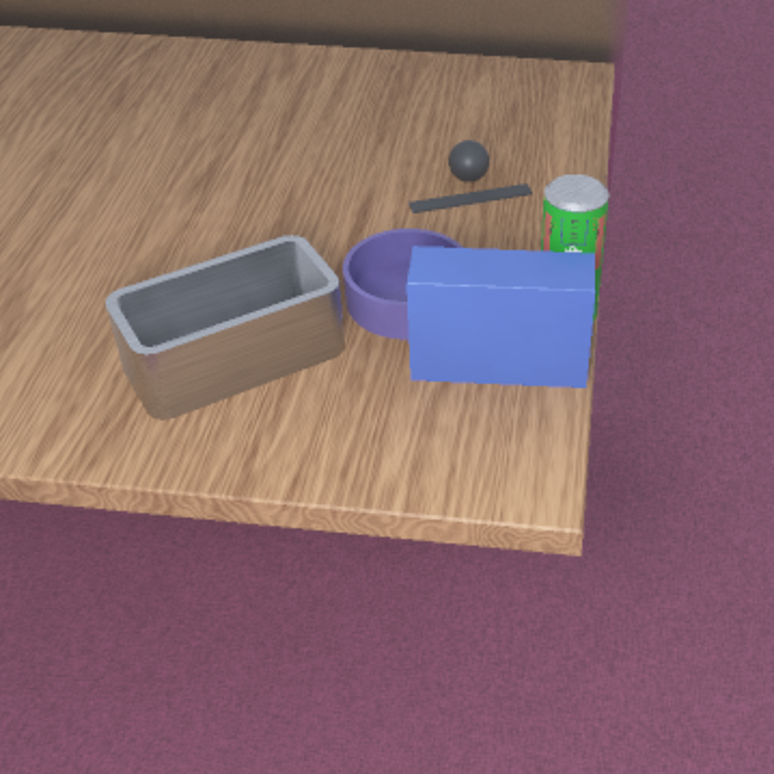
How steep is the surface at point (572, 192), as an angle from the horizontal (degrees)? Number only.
1
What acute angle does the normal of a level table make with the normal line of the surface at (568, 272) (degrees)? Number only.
0
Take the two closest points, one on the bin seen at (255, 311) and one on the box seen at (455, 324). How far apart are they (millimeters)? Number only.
61
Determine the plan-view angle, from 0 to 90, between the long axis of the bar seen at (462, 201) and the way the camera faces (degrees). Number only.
79
